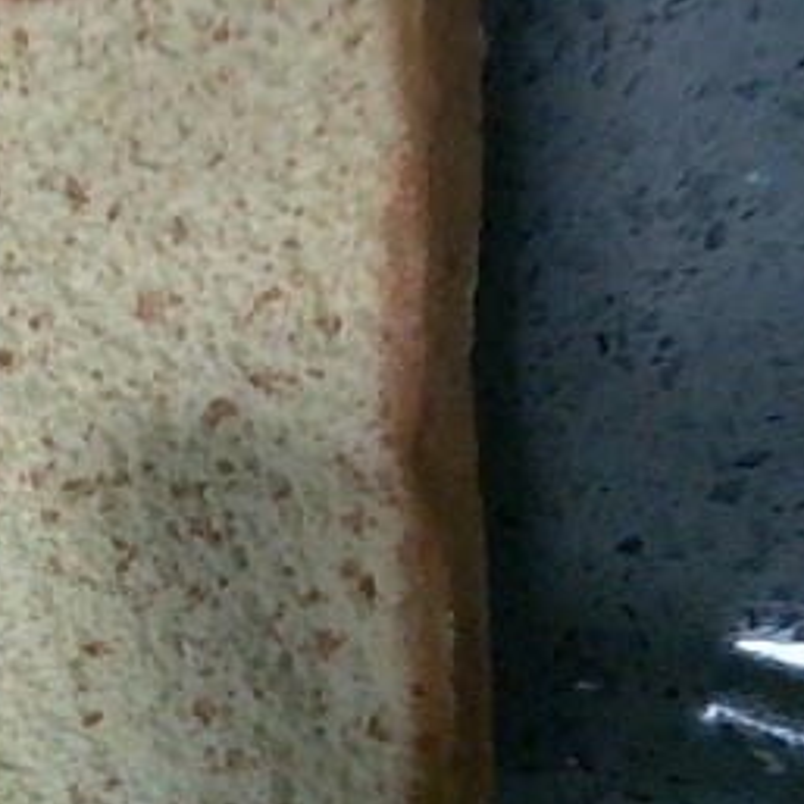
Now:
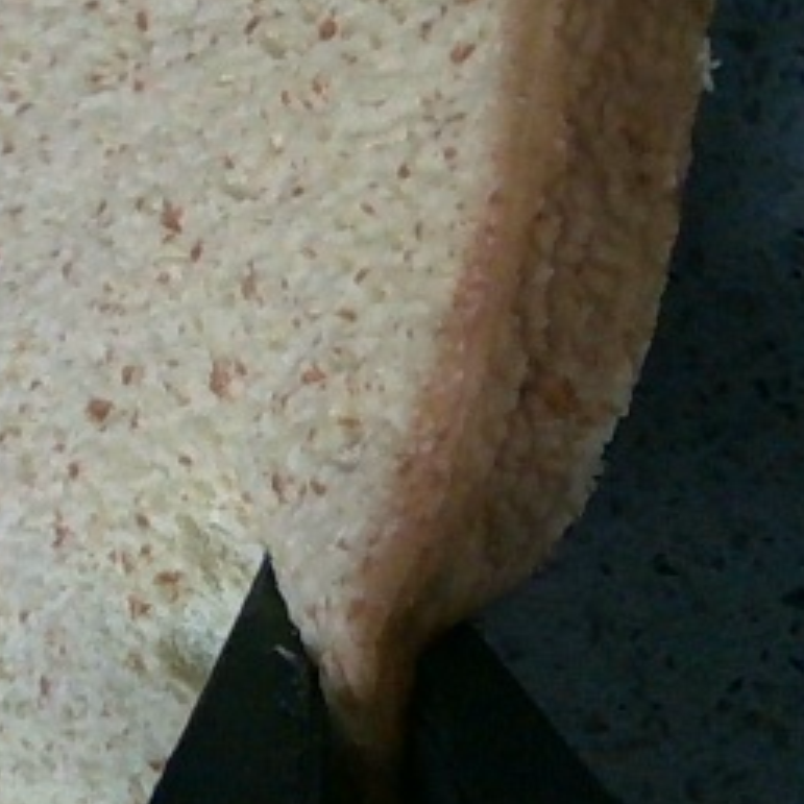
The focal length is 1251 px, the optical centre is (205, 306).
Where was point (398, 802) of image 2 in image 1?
on the gripper
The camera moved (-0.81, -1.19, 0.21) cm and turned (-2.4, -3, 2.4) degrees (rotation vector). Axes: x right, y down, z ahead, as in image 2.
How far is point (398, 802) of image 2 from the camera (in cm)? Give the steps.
Same point in image 1: it moves with the camera, so can't triangulate
Estimated depth ≈ 7.6 cm
